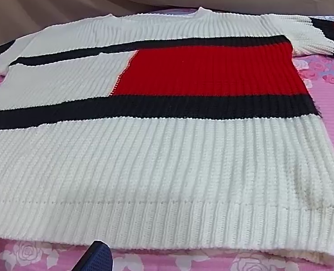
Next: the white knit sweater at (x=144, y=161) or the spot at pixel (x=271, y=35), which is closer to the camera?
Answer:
the white knit sweater at (x=144, y=161)
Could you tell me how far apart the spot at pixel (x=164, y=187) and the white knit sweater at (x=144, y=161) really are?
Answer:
roughly 3.2 cm
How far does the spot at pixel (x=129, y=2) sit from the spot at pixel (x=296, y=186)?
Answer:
roughly 64.8 cm
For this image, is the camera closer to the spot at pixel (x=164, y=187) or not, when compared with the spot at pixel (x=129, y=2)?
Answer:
yes
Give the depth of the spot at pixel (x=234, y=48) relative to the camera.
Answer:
roughly 38.1 cm
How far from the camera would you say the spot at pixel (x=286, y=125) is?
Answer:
roughly 22.3 cm
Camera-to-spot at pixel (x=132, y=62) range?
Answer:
roughly 36.5 cm
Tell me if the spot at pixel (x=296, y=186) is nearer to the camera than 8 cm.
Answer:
no
